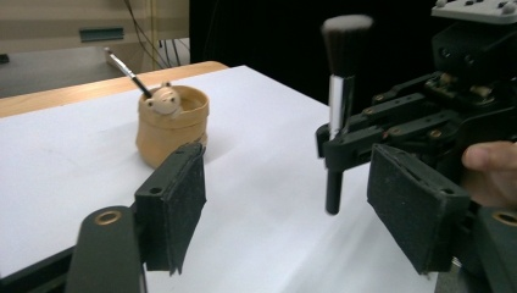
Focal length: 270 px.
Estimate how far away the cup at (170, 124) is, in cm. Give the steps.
Actual span ≈ 7.5 cm
Edges: (138, 124), (207, 126)
Span in the image = √((207 − 138)² + (126 − 124)²) = 69 px
Depth = focal length × actual span ÷ span in the image = 270 × 7.5 ÷ 69 = 29.3 cm
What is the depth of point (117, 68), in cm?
187.2
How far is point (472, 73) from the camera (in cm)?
16.8
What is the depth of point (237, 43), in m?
1.407
